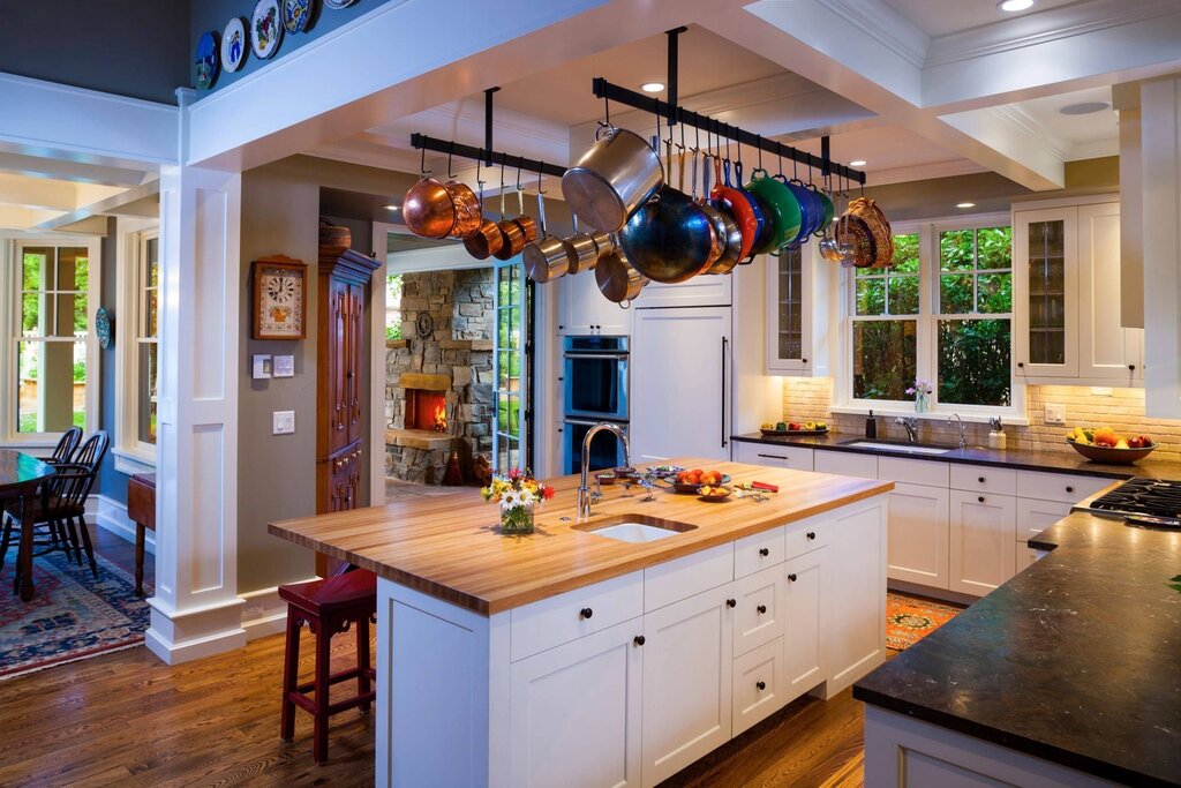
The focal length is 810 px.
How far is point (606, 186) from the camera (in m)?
2.324
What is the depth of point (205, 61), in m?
3.623
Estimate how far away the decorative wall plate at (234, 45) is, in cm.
342.2
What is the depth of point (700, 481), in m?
3.486
